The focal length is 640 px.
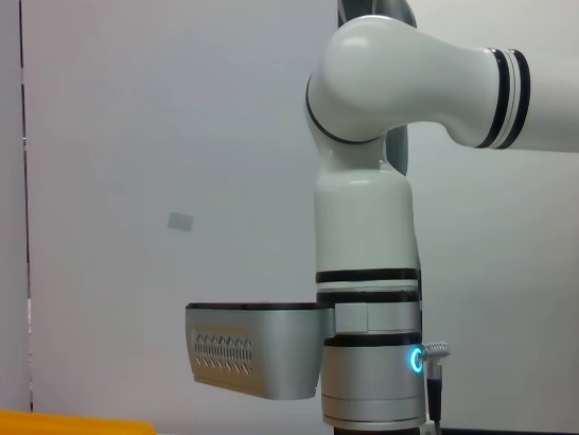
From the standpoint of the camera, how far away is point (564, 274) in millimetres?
2476

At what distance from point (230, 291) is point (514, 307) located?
6.410ft

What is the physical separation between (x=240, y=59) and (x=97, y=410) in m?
0.48

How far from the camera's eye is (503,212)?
247.8cm

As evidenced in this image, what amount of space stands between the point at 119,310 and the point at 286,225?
0.24 meters

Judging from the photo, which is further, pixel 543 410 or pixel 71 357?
pixel 543 410

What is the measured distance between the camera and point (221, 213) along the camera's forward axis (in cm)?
80.1

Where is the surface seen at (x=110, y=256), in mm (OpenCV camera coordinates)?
(-226, 49, 813)

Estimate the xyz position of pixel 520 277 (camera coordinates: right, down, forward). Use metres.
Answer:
(0.874, 0.228, 2.490)

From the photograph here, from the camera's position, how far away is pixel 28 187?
81.9 centimetres

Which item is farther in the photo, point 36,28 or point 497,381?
point 497,381

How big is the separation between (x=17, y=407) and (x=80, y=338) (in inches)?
4.27

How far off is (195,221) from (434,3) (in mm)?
1878

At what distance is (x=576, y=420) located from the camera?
2.52 metres

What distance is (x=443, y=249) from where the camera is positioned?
8.211 ft

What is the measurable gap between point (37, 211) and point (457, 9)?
196.4 centimetres

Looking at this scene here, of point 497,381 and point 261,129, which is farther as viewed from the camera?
point 497,381

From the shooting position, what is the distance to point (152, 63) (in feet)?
2.63

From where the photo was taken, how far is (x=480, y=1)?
7.778 ft

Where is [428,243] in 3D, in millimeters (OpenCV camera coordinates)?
(536, 101, 2505)

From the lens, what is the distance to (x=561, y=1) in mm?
2342
